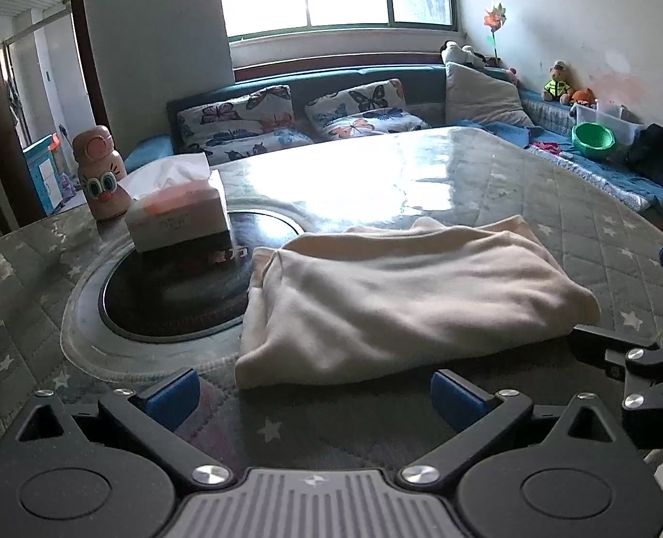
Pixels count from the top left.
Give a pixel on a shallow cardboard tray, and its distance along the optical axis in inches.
I can't find the shallow cardboard tray in this picture.

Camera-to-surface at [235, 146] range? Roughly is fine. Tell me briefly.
Roughly 64 inches from the viewpoint.

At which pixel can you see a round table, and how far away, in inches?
[557, 195], 17 inches

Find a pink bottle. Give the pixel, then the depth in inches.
[102, 176], 18 inches

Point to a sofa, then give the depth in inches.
[423, 89], 80 inches

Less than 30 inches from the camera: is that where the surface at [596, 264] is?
yes

